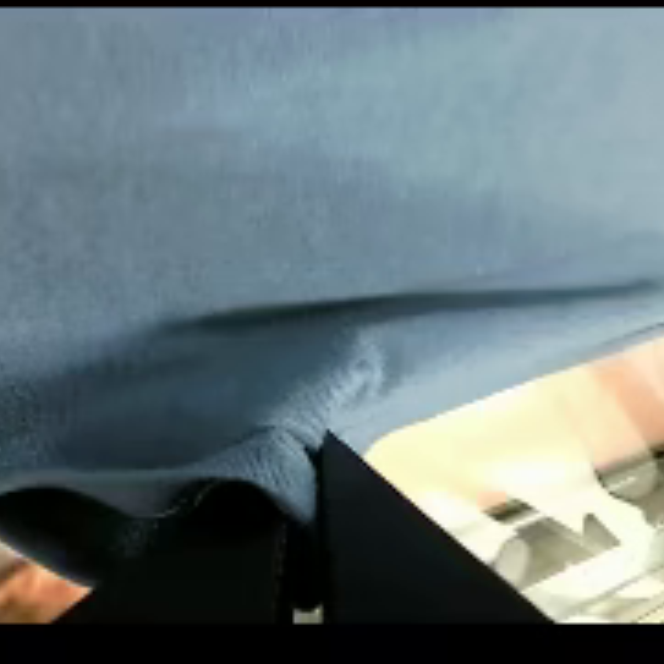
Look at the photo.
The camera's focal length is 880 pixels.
### I need the actual distance from the spot at (515, 420) to the spot at (526, 526), not the on-screen one. I need it in m. A rough figure will do.
0.08 m.

### Give the depth of the spot at (9, 603) relative to the camera. I need it in m. A rough figure will do.
0.26 m.

### The spot at (647, 522) is how far from the camera? I need it in m. A rough figure will do.
0.47 m.

### Could you figure out which of the spot at (27, 588) and the spot at (449, 445) is farther away?
The spot at (449, 445).

